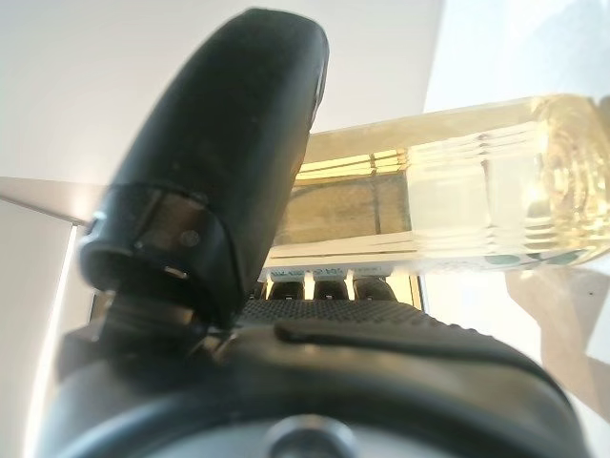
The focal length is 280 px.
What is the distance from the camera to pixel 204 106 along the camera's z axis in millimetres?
56

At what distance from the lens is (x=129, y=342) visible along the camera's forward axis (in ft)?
0.179

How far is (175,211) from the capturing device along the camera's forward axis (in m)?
0.049

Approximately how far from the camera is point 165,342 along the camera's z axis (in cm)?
5.4

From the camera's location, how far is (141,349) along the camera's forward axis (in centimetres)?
5.4

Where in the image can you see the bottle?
(477, 200)

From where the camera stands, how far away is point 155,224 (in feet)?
0.161

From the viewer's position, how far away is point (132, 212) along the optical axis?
0.163 ft
